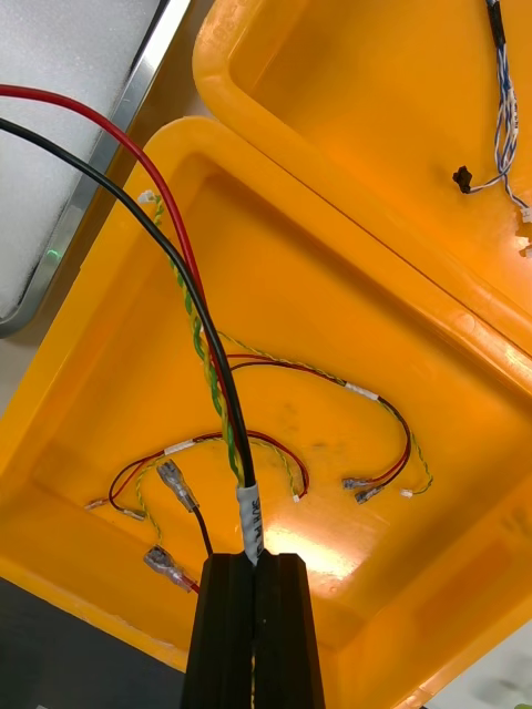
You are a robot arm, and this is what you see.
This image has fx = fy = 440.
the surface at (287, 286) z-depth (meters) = 0.275
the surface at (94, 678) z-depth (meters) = 0.456
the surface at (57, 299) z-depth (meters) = 0.287
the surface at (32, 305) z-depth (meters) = 0.260
